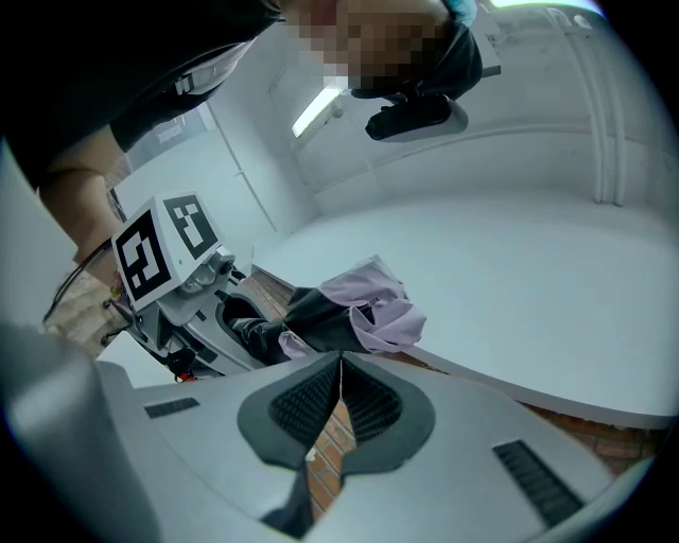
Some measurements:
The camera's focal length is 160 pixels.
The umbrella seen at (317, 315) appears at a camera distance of 0.13 metres.
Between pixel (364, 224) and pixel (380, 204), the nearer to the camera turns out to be pixel (364, 224).
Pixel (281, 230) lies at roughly 2.87 metres from the camera.
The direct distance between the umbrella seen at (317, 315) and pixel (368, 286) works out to 0.05 metres.
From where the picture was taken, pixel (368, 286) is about 0.14 metres away.
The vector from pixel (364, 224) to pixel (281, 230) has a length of 1.93 metres.
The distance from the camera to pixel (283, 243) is 2.59 metres.
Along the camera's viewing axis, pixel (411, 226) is 1.07 metres out.
